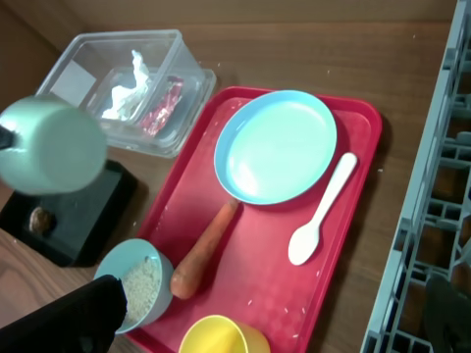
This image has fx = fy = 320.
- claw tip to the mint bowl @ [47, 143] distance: 33 cm
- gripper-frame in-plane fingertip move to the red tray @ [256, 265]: left by 2 cm and down by 20 cm
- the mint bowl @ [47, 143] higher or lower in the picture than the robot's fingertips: higher
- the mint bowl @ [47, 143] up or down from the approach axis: down
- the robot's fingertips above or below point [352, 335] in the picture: above
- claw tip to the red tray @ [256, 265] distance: 32 cm
